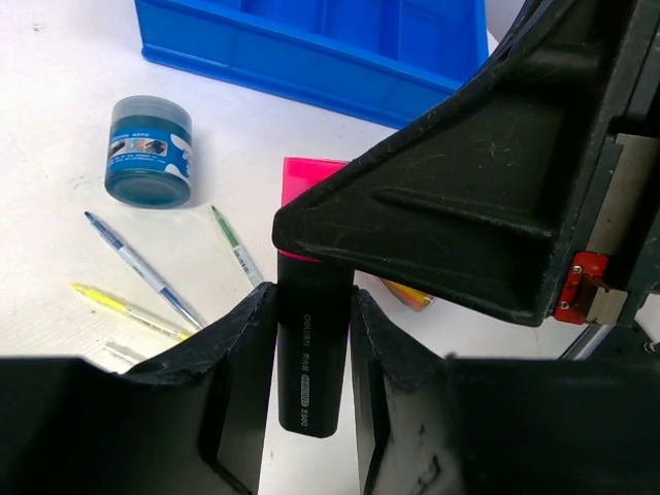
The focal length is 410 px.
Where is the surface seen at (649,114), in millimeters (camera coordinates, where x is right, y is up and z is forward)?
(72, 31, 90)

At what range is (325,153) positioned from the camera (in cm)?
42.3

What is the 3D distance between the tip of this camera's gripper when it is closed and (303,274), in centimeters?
1.9

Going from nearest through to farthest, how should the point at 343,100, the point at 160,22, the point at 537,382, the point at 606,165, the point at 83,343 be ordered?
the point at 537,382 < the point at 606,165 < the point at 83,343 < the point at 160,22 < the point at 343,100

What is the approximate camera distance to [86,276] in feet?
1.046

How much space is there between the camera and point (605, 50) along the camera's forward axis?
0.087 metres

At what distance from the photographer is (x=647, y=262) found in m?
0.090

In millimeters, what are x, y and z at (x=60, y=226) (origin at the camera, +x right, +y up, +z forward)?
(-219, 20, 326)

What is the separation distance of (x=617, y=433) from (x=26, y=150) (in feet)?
1.396

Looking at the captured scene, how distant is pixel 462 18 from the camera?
18.63 inches

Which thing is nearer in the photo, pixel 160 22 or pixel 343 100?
pixel 160 22

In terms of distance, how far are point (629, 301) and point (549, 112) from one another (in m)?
0.048

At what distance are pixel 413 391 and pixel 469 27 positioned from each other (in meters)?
0.510

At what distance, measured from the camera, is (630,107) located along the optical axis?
8.7cm

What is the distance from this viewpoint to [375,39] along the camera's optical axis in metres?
0.488

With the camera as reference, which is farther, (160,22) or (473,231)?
(160,22)

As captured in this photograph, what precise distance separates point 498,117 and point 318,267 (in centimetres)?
6.8

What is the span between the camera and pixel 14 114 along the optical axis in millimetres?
344

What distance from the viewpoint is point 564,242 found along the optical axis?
0.315 ft

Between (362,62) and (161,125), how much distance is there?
0.188 meters

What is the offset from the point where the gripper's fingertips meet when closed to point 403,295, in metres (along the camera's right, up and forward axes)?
(0.072, -0.023, 0.213)

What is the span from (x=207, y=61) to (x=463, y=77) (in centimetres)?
26.9

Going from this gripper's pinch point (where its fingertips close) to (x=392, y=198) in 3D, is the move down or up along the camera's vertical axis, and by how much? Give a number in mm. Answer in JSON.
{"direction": "up", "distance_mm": 31}

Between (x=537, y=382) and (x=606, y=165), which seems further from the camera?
(x=606, y=165)

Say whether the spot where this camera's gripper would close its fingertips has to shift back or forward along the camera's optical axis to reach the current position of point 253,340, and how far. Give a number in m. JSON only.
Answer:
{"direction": "back", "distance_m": 0.052}

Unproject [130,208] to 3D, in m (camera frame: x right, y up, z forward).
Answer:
(-0.172, 0.037, 0.347)

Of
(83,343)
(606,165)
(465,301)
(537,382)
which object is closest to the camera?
(537,382)
